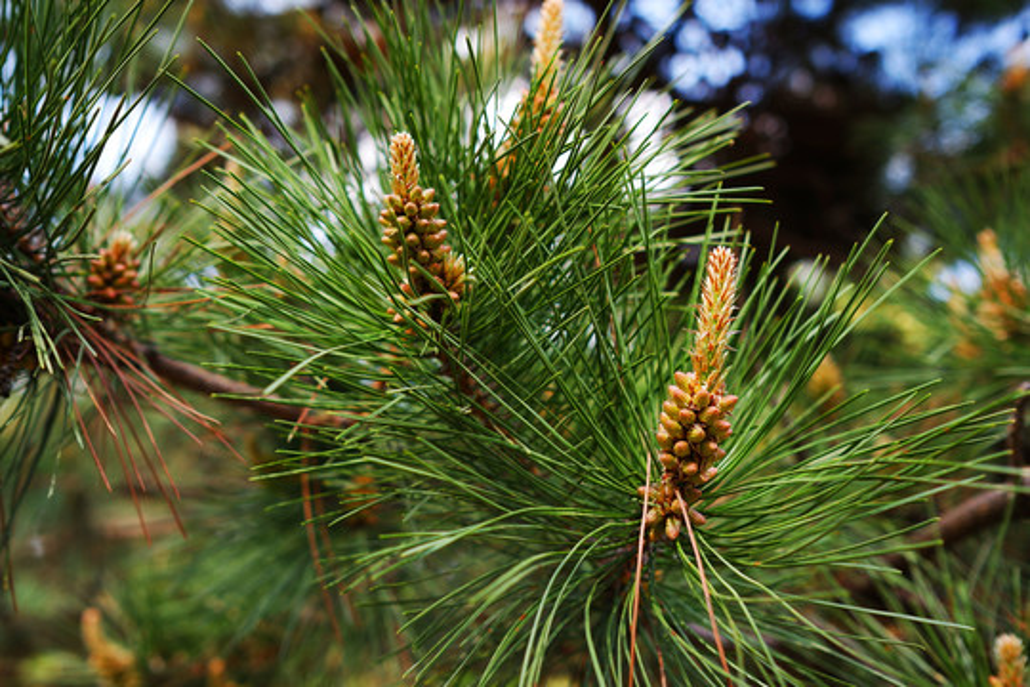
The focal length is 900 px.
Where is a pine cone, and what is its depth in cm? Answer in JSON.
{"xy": [115, 273], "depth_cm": 37.6}
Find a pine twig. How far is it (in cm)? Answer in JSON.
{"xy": [233, 390], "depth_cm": 36.7}
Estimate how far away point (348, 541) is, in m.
0.487
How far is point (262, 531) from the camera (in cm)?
50.7
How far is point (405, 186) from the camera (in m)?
0.284
